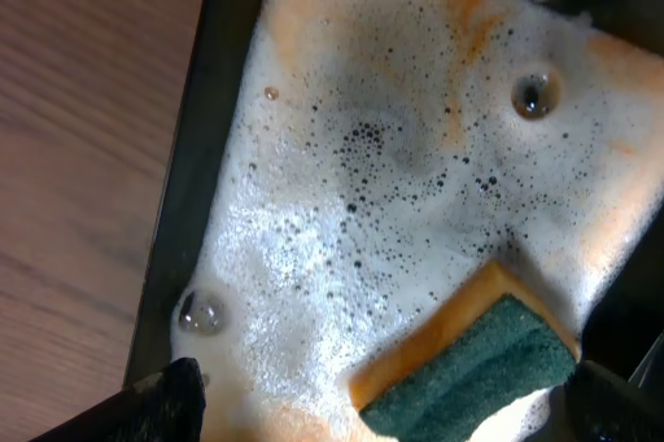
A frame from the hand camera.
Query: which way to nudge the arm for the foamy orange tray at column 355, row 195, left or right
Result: Left.
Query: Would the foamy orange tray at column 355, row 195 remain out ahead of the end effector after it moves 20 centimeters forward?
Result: No.
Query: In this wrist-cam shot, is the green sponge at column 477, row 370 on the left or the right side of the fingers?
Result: Right.
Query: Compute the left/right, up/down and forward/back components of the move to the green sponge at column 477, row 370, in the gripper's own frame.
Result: 3.9 centimeters right, 5.5 centimeters down and 6.1 centimeters forward.
